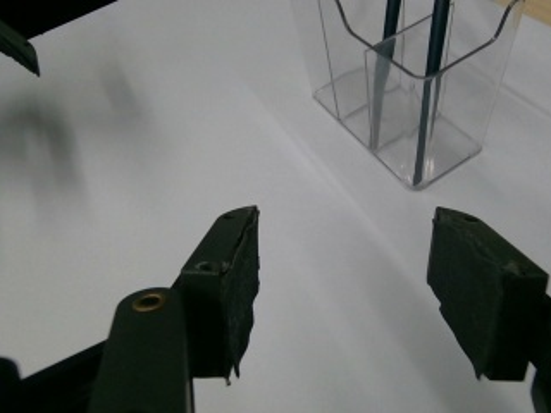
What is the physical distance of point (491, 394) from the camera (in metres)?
0.161

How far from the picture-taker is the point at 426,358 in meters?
0.176

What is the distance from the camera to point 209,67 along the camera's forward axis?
367 mm

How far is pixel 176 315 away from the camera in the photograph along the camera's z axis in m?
0.065

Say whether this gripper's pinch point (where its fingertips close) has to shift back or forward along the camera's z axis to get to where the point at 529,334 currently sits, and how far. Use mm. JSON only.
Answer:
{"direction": "back", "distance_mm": 45}

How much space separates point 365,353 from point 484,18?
18.2cm

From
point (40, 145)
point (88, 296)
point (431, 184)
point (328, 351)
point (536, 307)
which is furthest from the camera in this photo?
point (40, 145)

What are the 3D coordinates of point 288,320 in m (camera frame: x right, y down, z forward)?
(0.008, 0.063, 0.207)

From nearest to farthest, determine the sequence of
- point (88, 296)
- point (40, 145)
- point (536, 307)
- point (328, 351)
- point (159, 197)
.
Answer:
1. point (536, 307)
2. point (328, 351)
3. point (88, 296)
4. point (159, 197)
5. point (40, 145)

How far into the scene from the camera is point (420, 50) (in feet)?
0.674

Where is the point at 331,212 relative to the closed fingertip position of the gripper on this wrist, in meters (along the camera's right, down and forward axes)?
(0.017, -0.003, 0.127)

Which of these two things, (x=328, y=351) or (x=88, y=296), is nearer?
(x=328, y=351)

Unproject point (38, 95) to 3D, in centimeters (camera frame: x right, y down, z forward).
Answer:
(-24.8, -11.7, 41.5)

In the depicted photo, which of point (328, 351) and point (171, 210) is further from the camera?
point (171, 210)

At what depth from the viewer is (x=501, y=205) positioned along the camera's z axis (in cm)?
20.8

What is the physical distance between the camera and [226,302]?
0.071 metres

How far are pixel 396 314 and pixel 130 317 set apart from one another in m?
0.159

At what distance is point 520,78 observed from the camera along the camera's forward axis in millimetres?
261

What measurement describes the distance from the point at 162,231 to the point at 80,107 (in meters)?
0.199

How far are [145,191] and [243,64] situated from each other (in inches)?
6.05

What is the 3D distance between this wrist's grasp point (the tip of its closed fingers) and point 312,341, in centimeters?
10.8

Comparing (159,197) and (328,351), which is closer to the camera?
(328,351)

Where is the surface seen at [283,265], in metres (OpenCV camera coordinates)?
(0.005, 0.036, 0.227)

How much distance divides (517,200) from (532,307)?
0.565 feet

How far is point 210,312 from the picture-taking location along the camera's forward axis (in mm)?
71

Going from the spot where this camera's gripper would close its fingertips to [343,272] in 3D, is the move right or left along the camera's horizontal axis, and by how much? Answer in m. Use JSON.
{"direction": "right", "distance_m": 0.021}

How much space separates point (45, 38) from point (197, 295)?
20.94 inches
